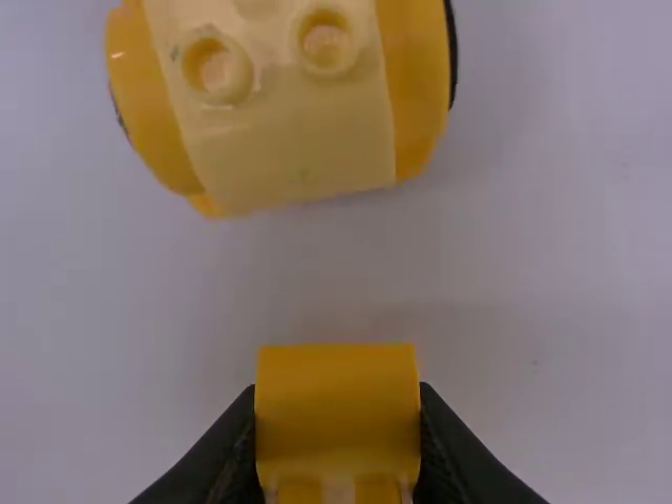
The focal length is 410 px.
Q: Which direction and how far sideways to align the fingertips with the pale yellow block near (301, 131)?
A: 0.6 cm left
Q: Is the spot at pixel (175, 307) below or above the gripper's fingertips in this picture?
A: above
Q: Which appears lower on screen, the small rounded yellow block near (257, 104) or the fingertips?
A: the fingertips
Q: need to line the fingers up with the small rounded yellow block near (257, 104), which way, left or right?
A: left
